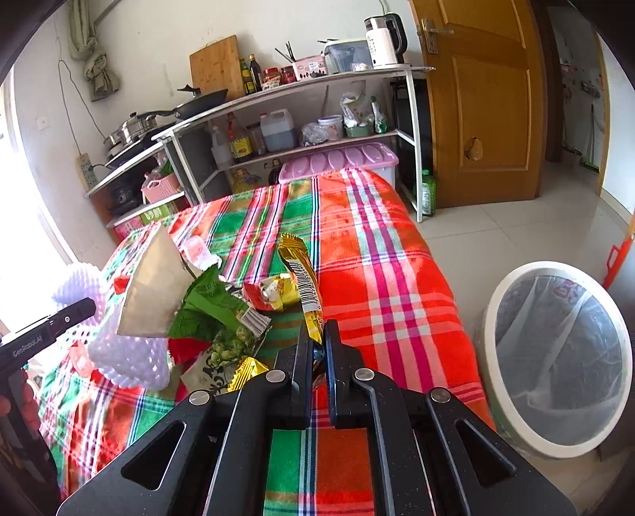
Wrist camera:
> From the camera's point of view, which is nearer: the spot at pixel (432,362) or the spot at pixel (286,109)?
The spot at pixel (432,362)
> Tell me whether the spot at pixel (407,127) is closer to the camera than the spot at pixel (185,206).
Yes
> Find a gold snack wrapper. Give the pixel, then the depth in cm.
(304,284), 12 cm
